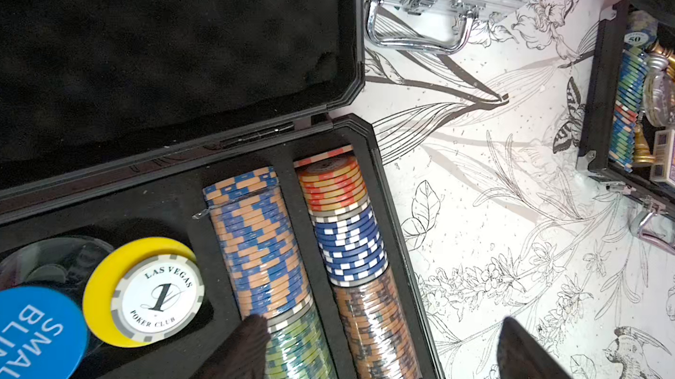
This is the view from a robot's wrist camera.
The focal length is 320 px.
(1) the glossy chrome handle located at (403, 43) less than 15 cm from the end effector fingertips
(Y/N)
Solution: N
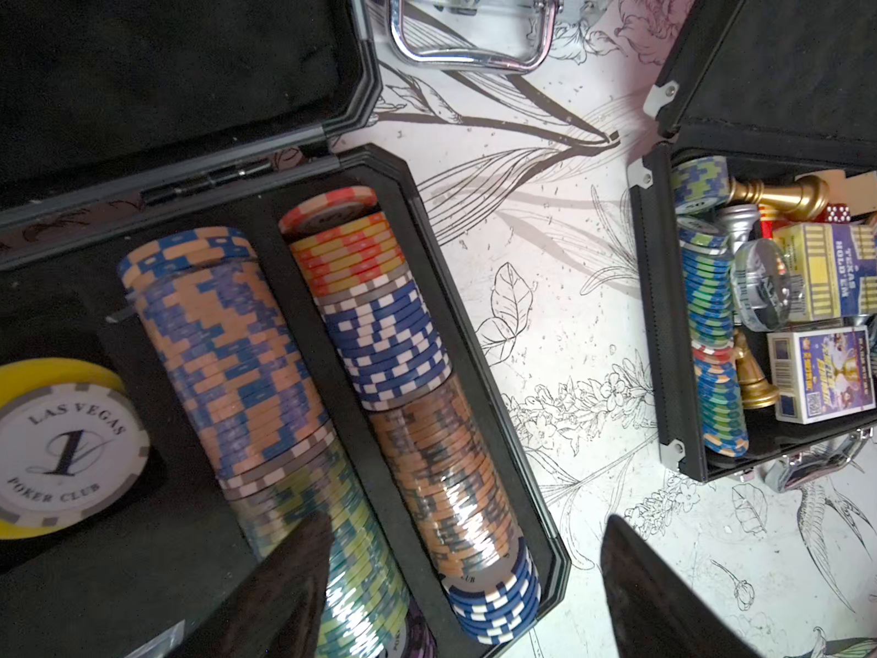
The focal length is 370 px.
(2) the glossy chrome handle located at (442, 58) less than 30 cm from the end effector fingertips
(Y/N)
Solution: Y
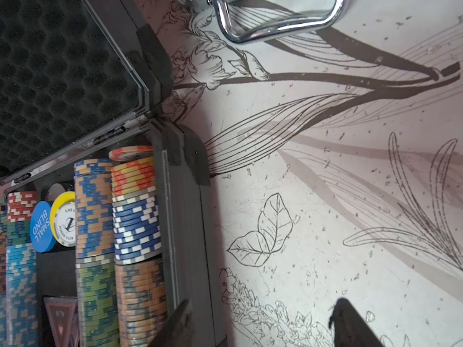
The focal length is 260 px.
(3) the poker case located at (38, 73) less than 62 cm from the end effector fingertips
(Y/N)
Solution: Y
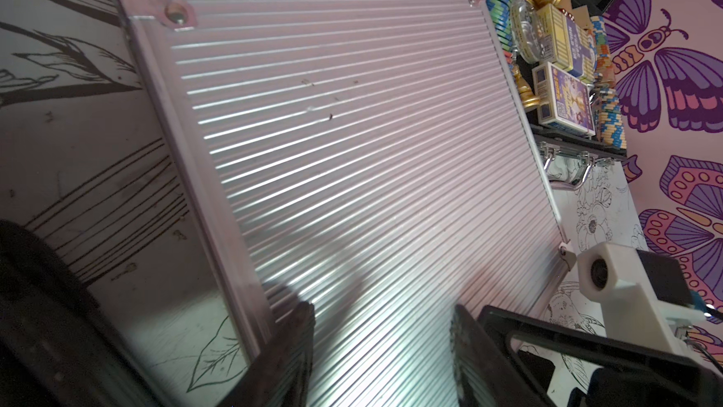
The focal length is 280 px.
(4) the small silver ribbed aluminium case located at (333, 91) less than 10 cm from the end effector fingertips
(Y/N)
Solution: Y
